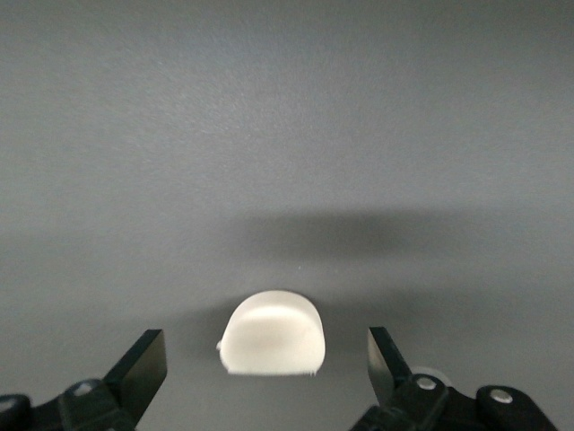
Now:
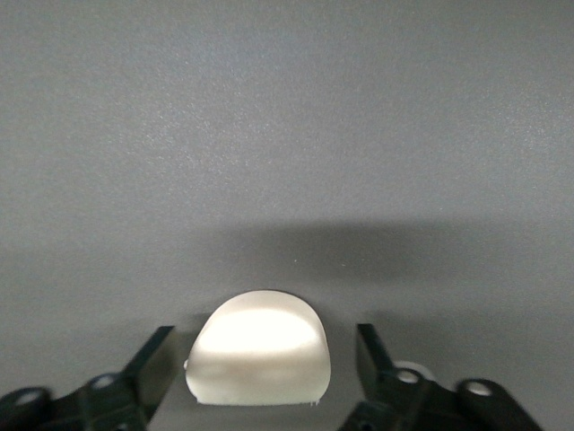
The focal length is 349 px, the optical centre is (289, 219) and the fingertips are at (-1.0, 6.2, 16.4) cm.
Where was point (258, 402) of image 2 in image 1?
[272, 373]
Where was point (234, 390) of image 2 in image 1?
[255, 364]
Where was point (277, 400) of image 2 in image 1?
[286, 371]
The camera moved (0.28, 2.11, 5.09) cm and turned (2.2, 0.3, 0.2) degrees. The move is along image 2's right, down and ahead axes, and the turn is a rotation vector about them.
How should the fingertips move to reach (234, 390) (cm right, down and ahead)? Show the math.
In image 1: (255, 364)
Lens distortion: small
With the camera's turn undone = (255, 364) rotated by (-2.2, -0.3, -0.2) degrees = (253, 380)
Disparity in x = 253 − 234 = 19 px
Pixels from centre = 253 − 289 = -36 px
Depth = (focal length × move right − pixels from centre × move ahead) ÷ disparity = (349 × 0.28 − (-36) × 5.09) ÷ 19 = (97.72 − (-183.24)) ÷ 19 = 280.96 ÷ 19 = 14.8 cm
Right of the camera = (x − centre x) × depth ÷ focal length = (234 − 289) × 14.8 ÷ 349 = -2.3 cm
Down from the camera = (y − centre y) × depth ÷ focal length = (390 − 219) × 14.8 ÷ 349 = 7.3 cm
From the fingertips = (right, down, depth) − fingertips = (-2.3, 7.3, 14.8) − (-1.0, 6.2, 16.4) = (-1.3, 1.1, -1.6) cm
Between the fingers? yes
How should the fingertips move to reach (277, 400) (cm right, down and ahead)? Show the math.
In image 1: (286, 371)
Lens distortion: small, but there's too little parallax to triangulate reliably
Depth by eye ≈ 15.0 cm
Right of the camera = (x − centre x) × depth ÷ focal length = (277 − 289) × 15.0 ÷ 349 = -0.5 cm
Down from the camera = (y − centre y) × depth ÷ focal length = (400 − 219) × 15.0 ÷ 349 = 7.8 cm
From the fingertips = (right, down, depth) − fingertips = (-0.5, 7.8, 15.0) − (-1.0, 6.2, 16.4) = (0.5, 1.6, -1.4) cm
Between the fingers? maybe
